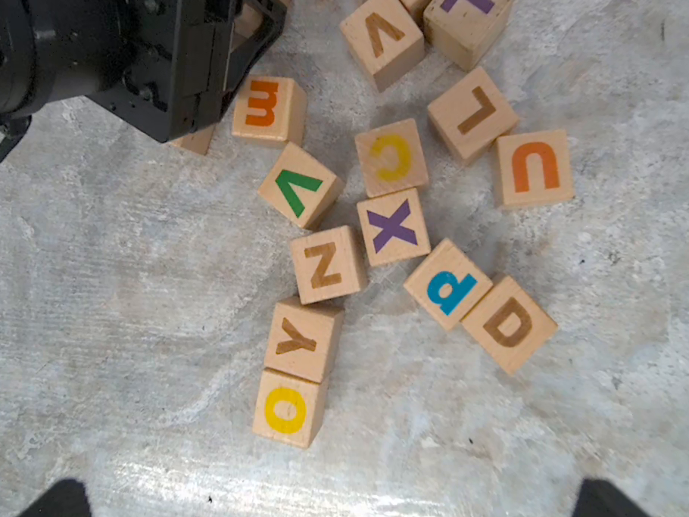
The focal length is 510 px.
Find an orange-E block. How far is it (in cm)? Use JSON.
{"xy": [269, 112], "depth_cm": 25.1}
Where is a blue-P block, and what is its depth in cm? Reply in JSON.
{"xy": [450, 286], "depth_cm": 23.1}
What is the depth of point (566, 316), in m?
0.25
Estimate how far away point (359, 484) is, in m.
0.26
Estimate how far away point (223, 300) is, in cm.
28.2
